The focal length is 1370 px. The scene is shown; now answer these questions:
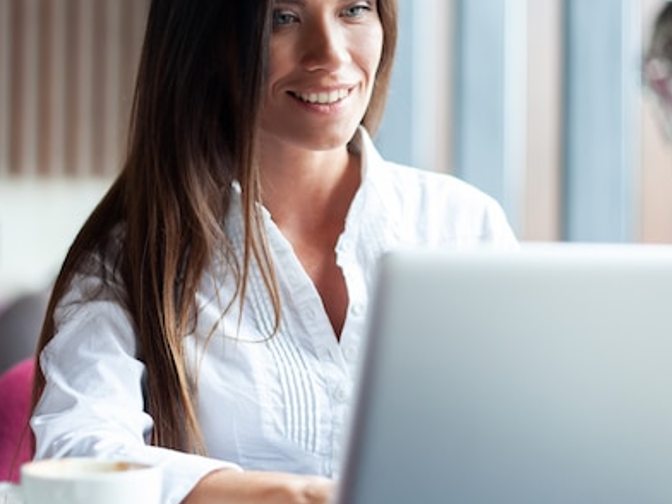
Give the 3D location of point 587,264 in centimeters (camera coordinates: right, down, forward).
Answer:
(13, 1, 71)

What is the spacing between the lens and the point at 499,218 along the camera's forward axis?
1.65 meters

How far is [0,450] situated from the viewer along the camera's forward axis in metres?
1.45

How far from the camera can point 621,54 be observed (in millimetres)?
5119

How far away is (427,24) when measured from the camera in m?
6.55

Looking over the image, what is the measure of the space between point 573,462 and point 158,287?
27.0 inches

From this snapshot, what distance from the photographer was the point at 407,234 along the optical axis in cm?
157

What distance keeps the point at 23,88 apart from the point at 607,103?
3.78 m

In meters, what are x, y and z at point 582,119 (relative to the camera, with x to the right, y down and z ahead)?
(0.94, -0.51, 5.24)

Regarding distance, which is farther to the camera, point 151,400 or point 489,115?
point 489,115

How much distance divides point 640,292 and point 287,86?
776mm

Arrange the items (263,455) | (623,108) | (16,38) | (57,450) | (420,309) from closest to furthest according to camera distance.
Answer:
(420,309)
(57,450)
(263,455)
(623,108)
(16,38)

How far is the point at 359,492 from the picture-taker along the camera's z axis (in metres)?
0.69

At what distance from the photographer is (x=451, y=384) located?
0.70 meters

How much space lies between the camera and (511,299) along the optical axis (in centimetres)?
70

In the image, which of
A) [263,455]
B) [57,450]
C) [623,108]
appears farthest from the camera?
[623,108]

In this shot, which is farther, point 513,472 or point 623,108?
point 623,108

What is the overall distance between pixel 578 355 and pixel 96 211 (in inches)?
32.8

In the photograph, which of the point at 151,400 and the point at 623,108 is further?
the point at 623,108

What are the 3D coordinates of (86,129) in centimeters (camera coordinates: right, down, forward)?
(-144, -71, 789)

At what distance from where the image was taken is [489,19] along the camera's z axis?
6.08 meters

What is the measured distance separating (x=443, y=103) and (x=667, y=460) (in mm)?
5847

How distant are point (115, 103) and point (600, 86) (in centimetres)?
354
